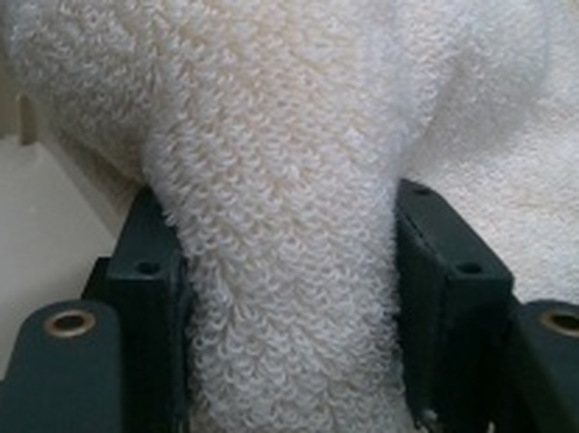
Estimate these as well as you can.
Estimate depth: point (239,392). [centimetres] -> Approx. 7.9 cm
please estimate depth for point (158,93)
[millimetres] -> Approx. 81 mm
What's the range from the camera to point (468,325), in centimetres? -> Approx. 7.6 cm
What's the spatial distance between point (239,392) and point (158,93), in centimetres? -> Approx. 4.1 cm
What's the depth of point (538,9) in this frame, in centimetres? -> Approx. 12.2 cm
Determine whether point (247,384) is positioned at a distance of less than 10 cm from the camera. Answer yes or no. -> Yes
